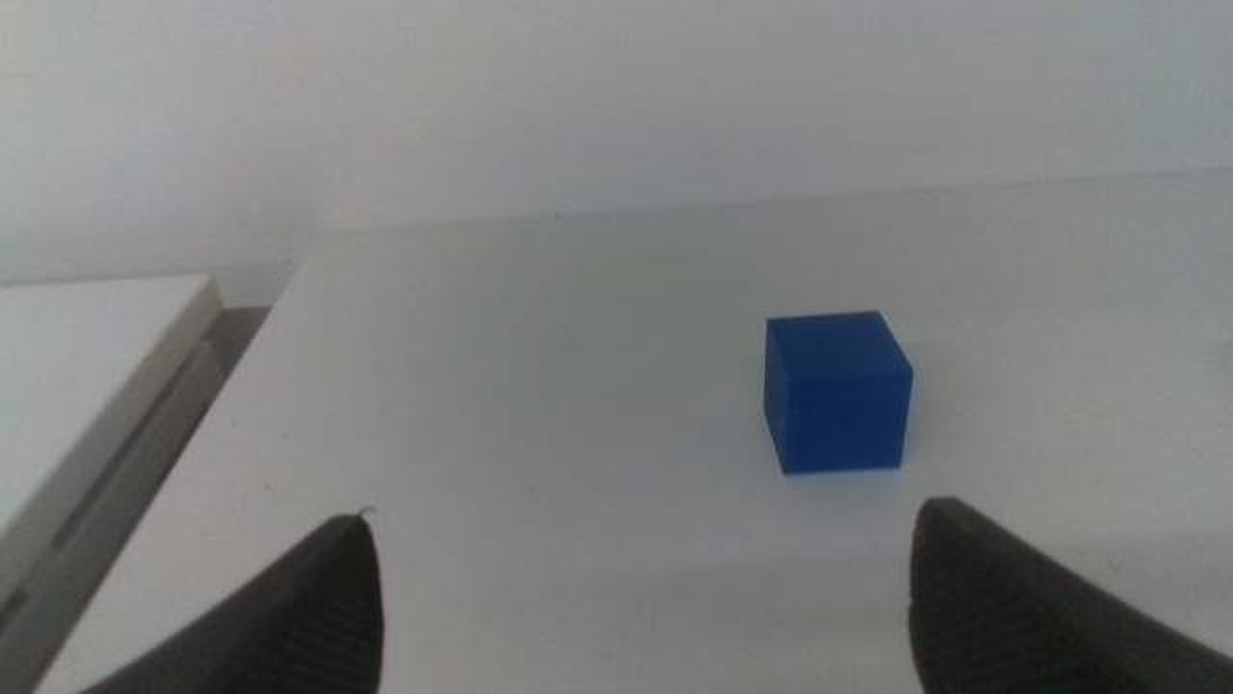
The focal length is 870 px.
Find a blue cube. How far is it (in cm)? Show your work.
Location: (835, 392)
Endpoints: (834, 315), (842, 471)
Apparent span = sqrt((842 - 834)^2 + (471 - 315)^2) = 156 px
Actual span ≈ 6.8 cm
Distance = focal length * actual span / apparent span = 870 * 6.8 / 156 = 37.9 cm
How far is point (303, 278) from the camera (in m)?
0.560
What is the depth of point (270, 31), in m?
0.550
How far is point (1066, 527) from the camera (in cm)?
33.8
